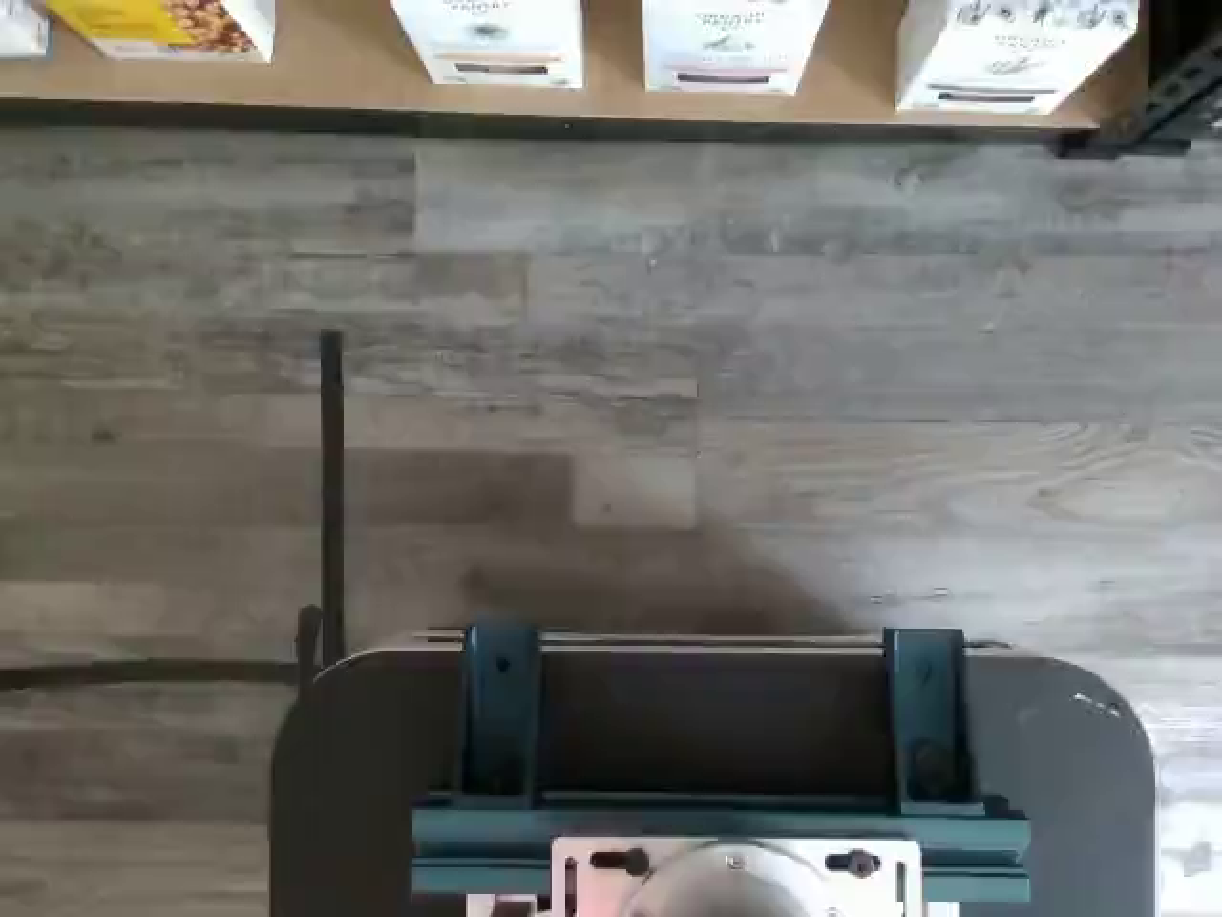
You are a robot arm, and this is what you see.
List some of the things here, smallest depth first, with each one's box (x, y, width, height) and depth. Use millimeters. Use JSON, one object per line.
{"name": "white box", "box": [897, 0, 243, 115], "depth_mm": 794}
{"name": "white box", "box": [642, 0, 187, 96], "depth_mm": 815}
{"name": "brown wooden shelf", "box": [0, 0, 1146, 130], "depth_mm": 934}

